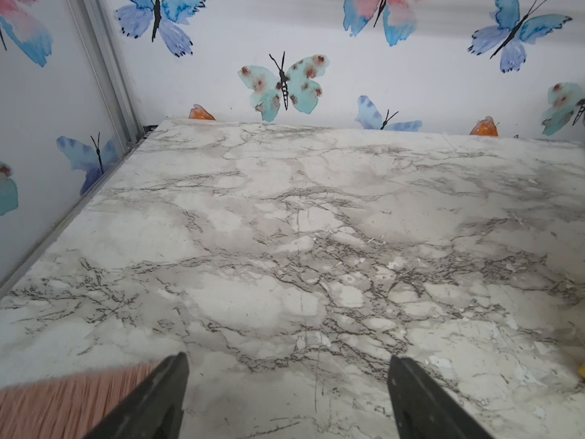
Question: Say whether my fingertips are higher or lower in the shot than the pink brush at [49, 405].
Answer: higher

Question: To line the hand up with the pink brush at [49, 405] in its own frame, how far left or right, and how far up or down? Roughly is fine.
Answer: left: 15 centimeters / down: 8 centimeters

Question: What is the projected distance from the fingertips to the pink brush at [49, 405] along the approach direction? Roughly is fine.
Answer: roughly 3 centimeters

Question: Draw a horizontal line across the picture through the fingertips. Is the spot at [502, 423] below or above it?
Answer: below

